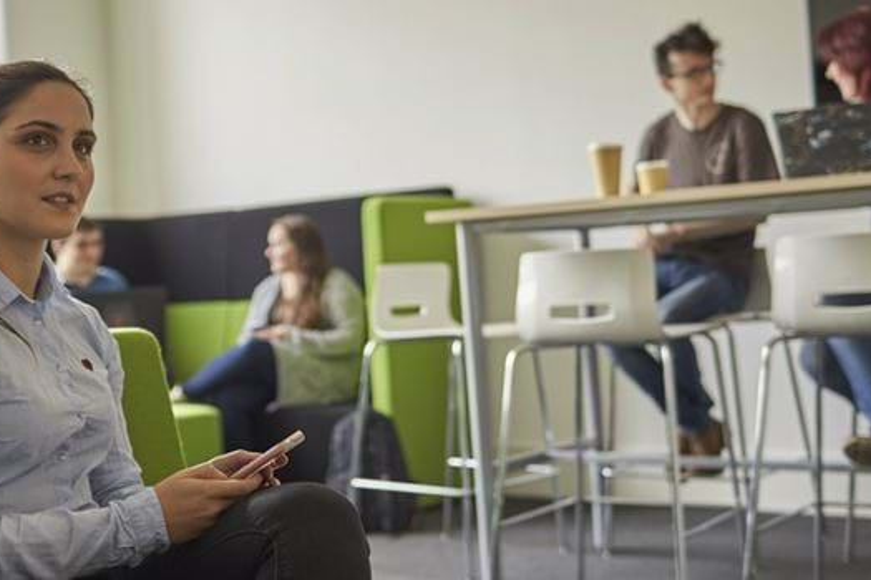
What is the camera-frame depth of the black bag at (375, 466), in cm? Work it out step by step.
Opposite edges: (352, 408), (386, 534)
Real size across the view: about 42.3 cm
Size in pixels = sqrt((386 - 352)^2 + (534 - 408)^2) = 131 px
Focal length: about 1440 px
Distance from the camera = focal length * real size / size in pixels = 1440 * 42.3 / 131 = 465.0 cm
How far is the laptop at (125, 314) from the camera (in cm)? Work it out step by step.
Opposite edges: (73, 293), (168, 293)
Real size across the view: about 34.6 cm
Size in pixels = 168 - 73 = 95 px
Distance from the camera = focal length * real size / size in pixels = 1440 * 34.6 / 95 = 524.5 cm
